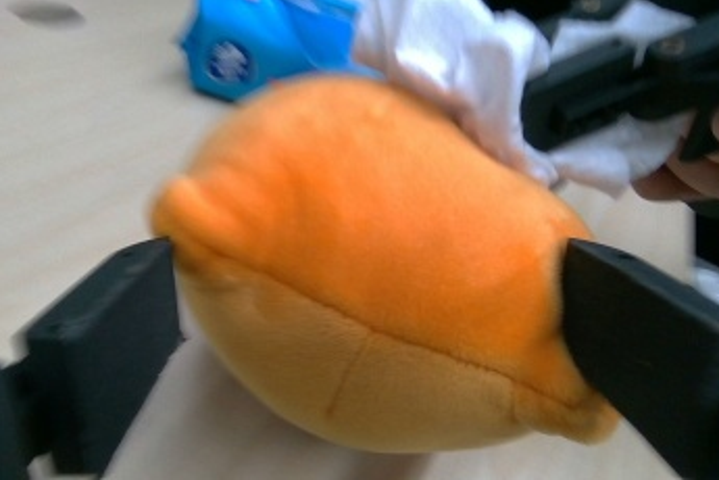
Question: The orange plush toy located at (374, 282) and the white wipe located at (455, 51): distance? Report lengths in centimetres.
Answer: 5.9 centimetres.

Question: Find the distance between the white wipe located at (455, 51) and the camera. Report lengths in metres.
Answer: 0.105 metres.

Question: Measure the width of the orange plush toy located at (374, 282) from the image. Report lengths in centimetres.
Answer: 10.3 centimetres.

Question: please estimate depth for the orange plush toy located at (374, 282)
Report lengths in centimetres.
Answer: 8.6 centimetres.

